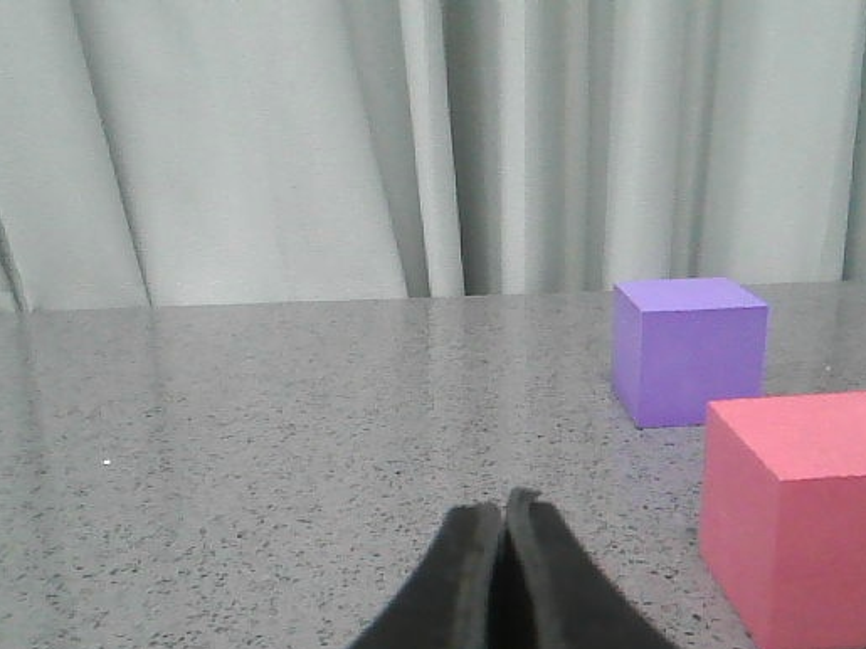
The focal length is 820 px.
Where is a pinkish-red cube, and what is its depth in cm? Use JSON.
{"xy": [839, 513], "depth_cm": 23.1}
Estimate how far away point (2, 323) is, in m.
0.608
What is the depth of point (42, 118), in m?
0.584
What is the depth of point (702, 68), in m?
0.639
